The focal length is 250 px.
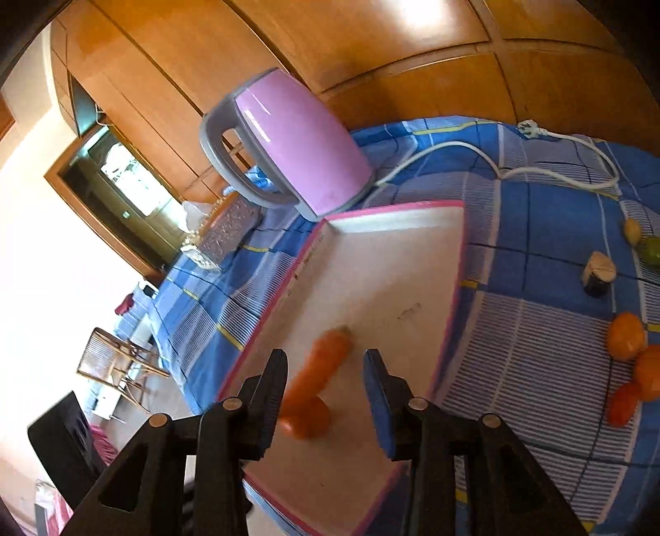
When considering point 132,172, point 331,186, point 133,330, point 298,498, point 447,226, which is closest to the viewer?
point 298,498

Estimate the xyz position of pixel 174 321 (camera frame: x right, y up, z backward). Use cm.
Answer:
(-35.4, -8.2, -52.0)

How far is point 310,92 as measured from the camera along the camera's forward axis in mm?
275

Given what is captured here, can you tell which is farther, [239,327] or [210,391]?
[239,327]

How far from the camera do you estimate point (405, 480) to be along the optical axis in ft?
0.416

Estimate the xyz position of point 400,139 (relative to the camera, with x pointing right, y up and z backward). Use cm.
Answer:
(13.9, 27.2, -39.4)

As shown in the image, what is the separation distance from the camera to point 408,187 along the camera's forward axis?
0.299 metres

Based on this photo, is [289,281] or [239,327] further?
[239,327]

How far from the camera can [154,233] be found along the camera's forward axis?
131.12 inches

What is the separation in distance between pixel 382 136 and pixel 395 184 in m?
0.157

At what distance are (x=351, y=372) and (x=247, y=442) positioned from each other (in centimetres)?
14.6

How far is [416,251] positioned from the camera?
0.242 metres

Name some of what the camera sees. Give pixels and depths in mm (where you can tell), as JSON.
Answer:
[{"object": "green fruit", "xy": [654, 251]}, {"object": "carrot", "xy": [317, 370], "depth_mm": 195}, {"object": "pink-rimmed shallow tray", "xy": [392, 210], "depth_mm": 264}, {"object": "cut stub", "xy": [599, 268]}]

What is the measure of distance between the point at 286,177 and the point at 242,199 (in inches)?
9.26

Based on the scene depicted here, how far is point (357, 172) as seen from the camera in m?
0.340

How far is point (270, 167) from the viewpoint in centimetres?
31.4

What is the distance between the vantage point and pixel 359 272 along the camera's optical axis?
27.0cm

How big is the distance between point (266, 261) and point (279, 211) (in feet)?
0.521
